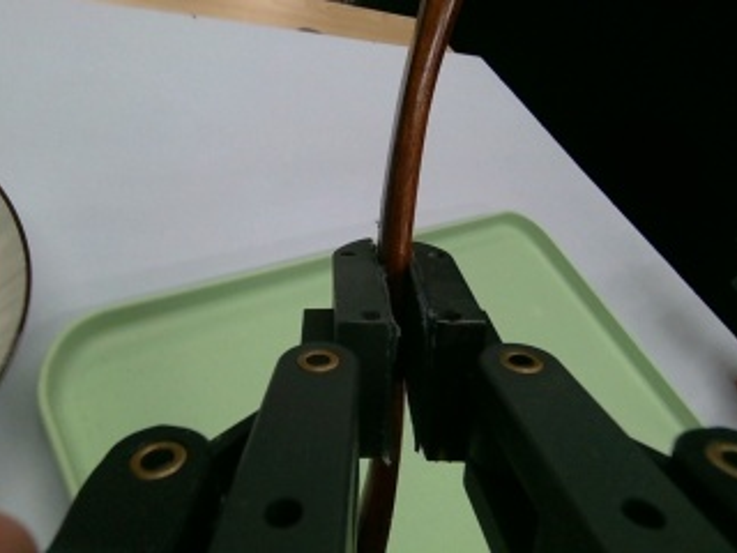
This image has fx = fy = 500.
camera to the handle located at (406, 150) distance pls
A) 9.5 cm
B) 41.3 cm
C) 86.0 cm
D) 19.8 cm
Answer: A
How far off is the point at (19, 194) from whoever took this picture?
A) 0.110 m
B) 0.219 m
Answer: B
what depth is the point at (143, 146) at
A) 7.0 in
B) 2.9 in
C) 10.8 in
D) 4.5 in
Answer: C
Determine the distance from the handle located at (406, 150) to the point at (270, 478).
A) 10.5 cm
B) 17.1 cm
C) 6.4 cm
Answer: C
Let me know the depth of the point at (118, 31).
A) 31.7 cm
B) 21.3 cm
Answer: A
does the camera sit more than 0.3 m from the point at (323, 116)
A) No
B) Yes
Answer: B
